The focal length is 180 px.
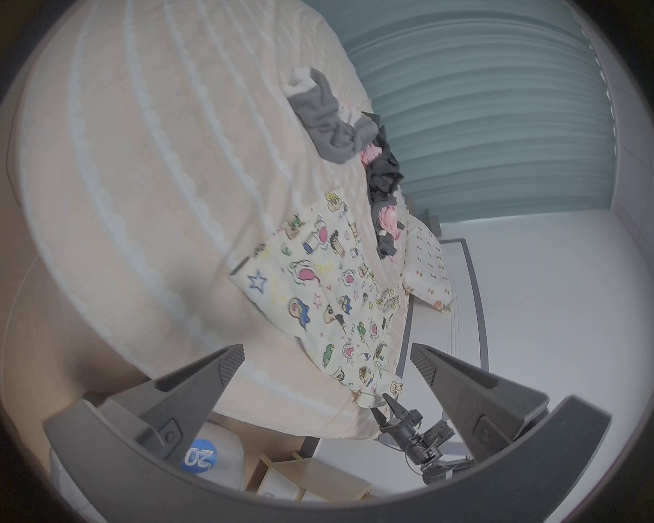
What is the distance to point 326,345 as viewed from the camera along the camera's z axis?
0.974 feet

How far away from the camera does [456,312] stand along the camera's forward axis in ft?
2.84

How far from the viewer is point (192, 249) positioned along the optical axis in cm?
14.8

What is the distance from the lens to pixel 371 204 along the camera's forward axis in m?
0.57

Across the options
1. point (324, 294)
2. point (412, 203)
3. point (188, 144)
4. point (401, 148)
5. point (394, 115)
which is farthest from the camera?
point (412, 203)

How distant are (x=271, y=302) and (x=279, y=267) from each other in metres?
0.05

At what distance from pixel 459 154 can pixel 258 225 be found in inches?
64.77

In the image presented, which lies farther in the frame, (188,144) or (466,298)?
(466,298)

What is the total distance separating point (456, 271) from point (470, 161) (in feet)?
3.00

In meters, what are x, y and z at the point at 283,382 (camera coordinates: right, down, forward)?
(-0.061, 0.174, 0.221)

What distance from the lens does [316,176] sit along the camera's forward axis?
327 mm

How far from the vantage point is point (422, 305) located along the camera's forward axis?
100.0cm

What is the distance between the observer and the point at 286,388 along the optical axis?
223 mm

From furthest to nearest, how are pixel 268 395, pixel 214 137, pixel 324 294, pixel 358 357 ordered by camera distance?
pixel 358 357 → pixel 324 294 → pixel 268 395 → pixel 214 137

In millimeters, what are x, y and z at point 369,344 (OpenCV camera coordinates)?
(124, 238, 469)

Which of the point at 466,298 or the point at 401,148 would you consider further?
the point at 401,148

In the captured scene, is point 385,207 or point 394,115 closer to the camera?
point 385,207

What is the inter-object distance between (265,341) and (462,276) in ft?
4.21

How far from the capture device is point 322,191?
34.1 cm

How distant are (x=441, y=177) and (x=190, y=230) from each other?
5.700 feet

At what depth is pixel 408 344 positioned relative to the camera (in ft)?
2.88

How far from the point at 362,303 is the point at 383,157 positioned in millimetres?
493

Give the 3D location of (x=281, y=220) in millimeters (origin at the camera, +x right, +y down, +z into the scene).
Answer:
(-66, -61, 251)
